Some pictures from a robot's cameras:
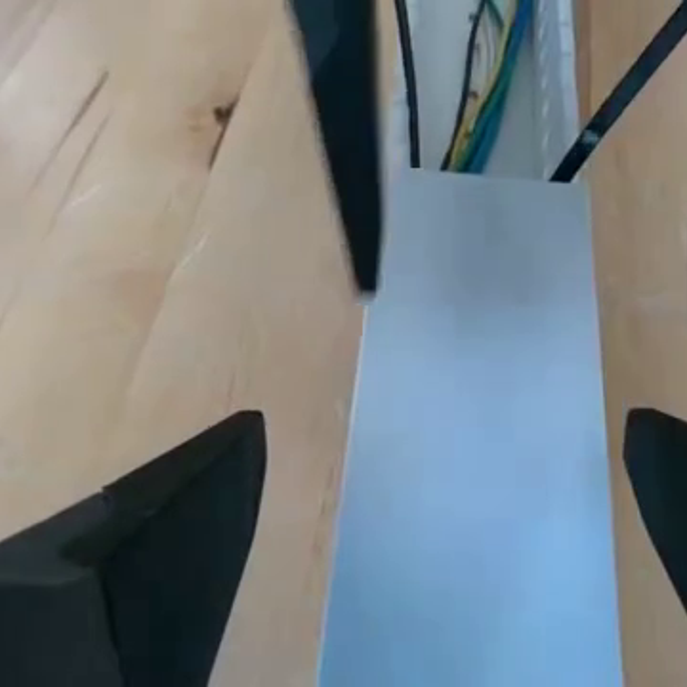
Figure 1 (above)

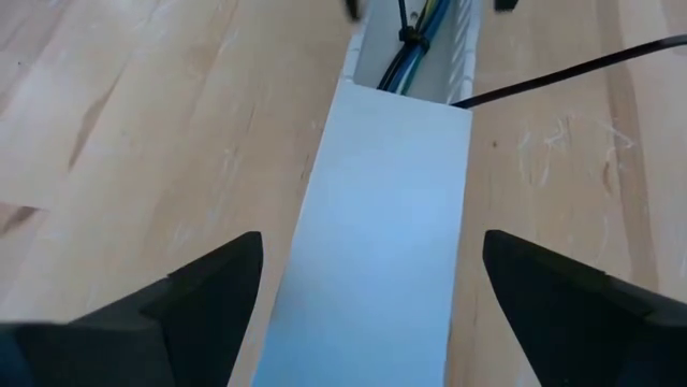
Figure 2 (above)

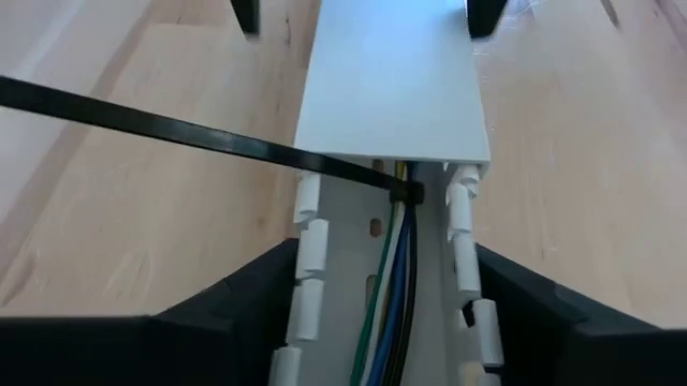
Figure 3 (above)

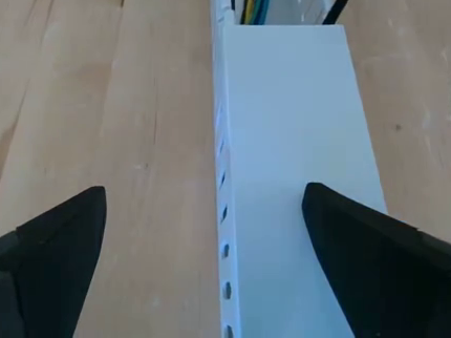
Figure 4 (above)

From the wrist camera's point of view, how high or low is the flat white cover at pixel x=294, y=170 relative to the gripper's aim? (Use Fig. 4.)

The flat white cover at pixel x=294, y=170 is 1.2 cm up.

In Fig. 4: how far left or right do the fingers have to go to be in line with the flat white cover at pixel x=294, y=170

Something like 2.6 cm right.

